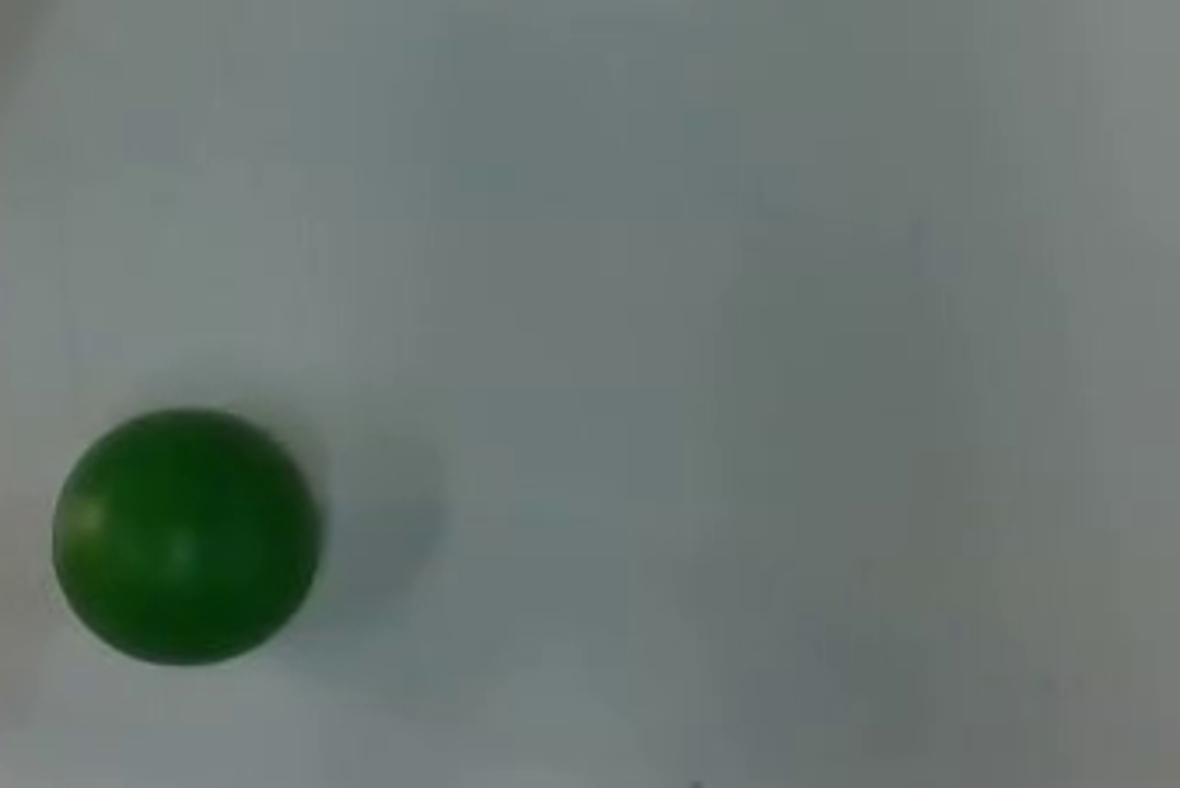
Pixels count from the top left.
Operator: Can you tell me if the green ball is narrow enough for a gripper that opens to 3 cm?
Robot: Nope
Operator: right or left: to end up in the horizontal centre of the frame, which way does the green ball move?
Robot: Right
